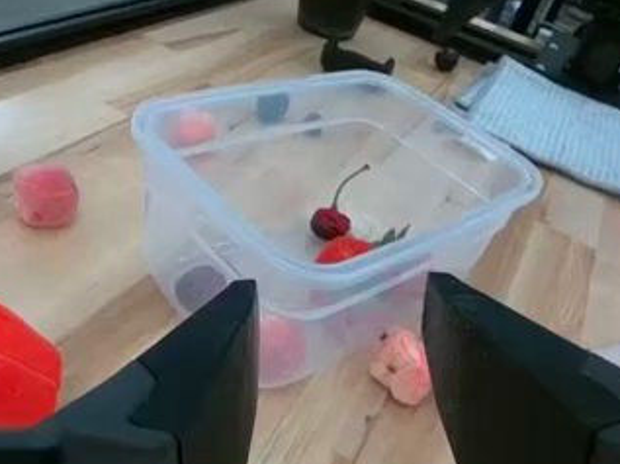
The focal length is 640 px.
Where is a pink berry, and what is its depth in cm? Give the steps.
Position in the image: (45, 196)
Endpoints: (12, 197), (79, 197)
Span in pixels = 79 − 12 = 67 px
Physical span ≈ 3.1 cm
Distance from the camera = focal length × physical span ÷ span in pixels = 640 × 3.1 ÷ 67 = 29.6 cm
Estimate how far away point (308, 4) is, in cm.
62.9
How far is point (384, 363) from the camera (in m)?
0.28
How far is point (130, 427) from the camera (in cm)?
5.8
